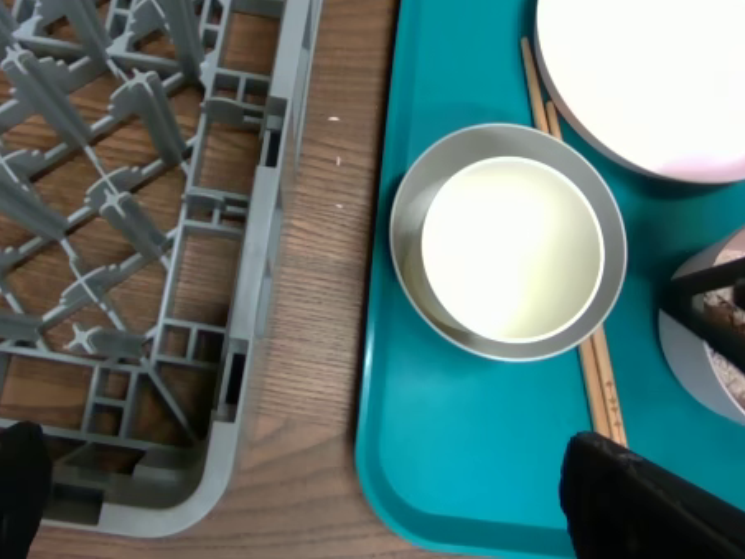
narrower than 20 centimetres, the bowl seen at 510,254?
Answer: yes
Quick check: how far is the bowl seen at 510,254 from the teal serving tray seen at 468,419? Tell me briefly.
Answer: Somewhere around 11.5 centimetres.
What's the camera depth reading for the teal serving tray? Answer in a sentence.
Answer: I'd estimate 29.3 centimetres.
